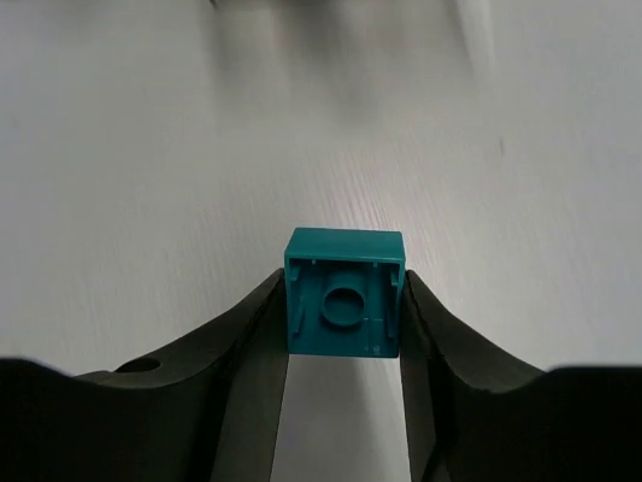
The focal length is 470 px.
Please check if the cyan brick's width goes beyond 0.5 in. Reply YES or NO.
YES.
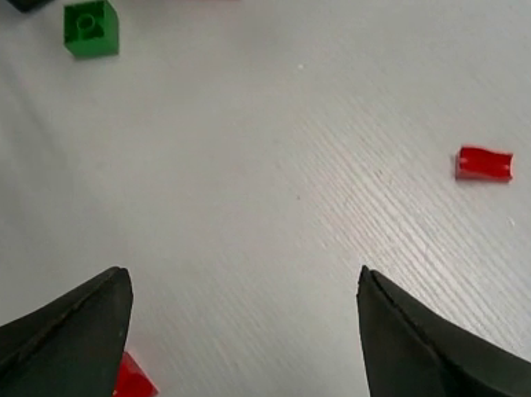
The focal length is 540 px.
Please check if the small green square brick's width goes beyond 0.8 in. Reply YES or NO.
YES.
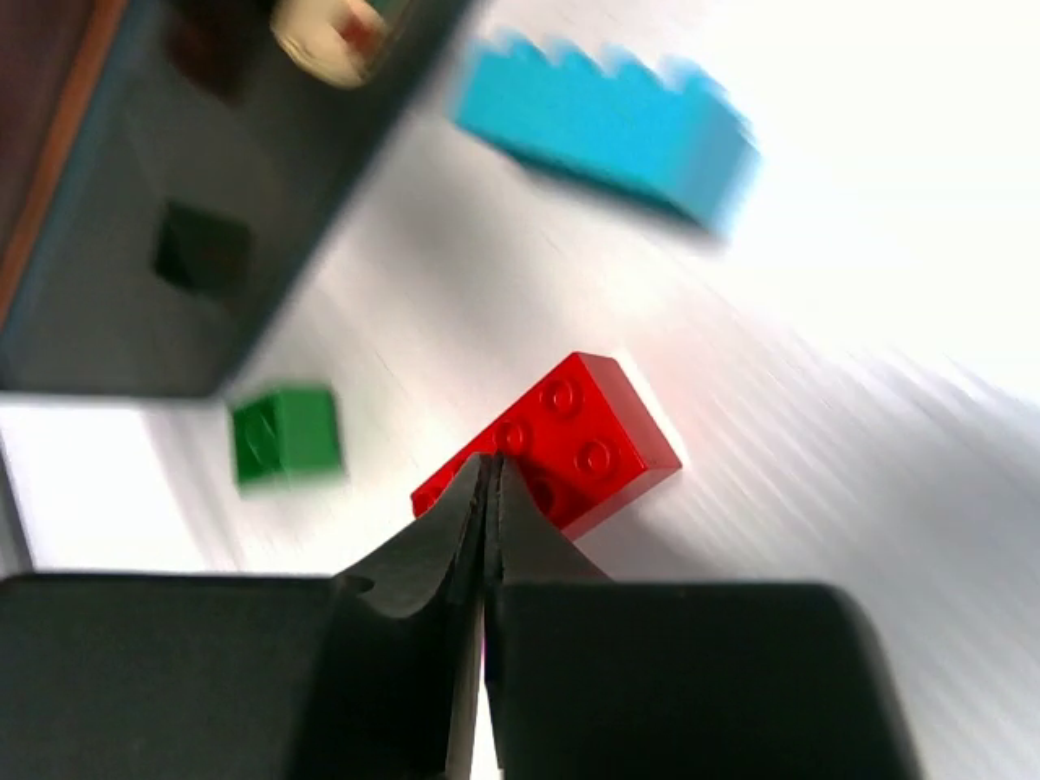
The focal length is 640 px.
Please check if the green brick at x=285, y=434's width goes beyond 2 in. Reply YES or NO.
NO.
